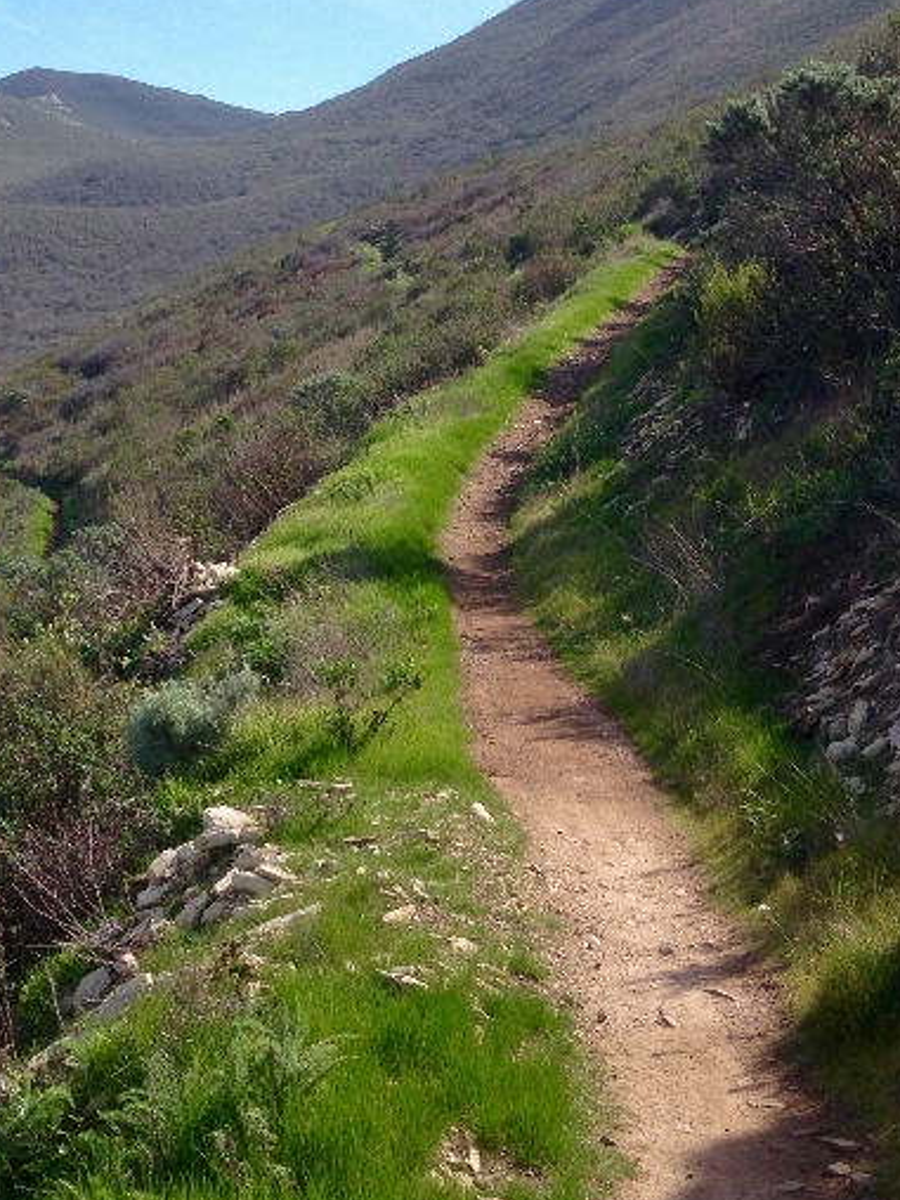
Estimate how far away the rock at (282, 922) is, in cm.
518.9
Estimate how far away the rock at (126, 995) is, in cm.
494.1
